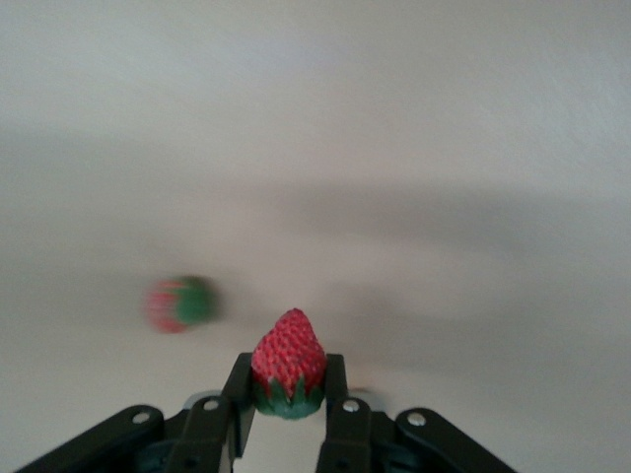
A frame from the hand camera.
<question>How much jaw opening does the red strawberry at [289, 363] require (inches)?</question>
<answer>That'd be about 1.1 inches.</answer>
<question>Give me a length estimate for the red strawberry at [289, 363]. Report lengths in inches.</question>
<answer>Looks like 1.6 inches.</answer>
